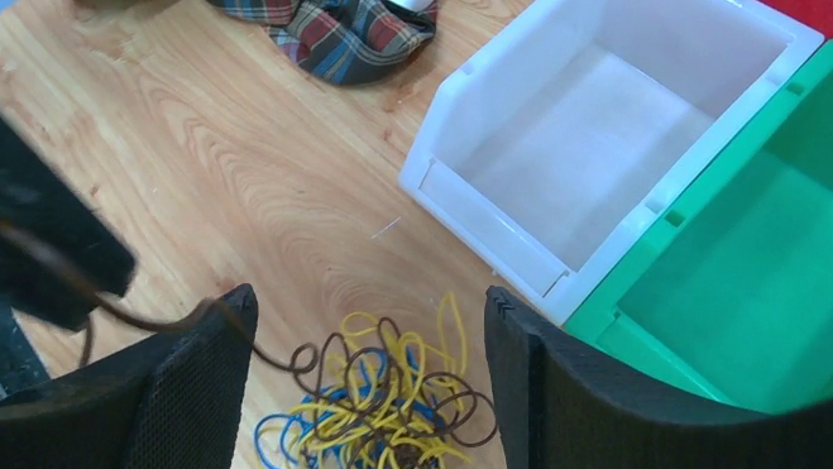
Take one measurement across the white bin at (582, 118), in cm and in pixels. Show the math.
Real size ≈ 12.0 cm
Edges: (513, 20), (689, 182)
Size in pixels = sqrt((689 - 513)^2 + (182 - 20)^2) = 239 px
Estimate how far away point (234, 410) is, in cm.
12.8
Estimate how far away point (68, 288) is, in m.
0.075
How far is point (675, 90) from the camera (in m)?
0.336
